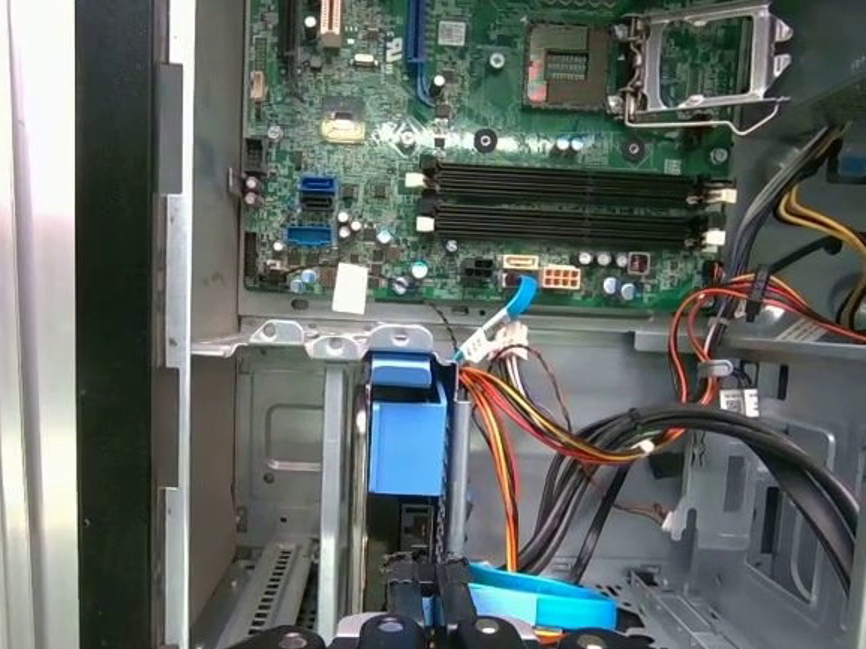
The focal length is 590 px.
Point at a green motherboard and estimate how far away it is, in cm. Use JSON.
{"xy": [441, 146], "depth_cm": 30.6}
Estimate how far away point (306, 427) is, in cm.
33.5
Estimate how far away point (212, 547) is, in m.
0.27
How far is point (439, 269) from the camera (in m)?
0.31
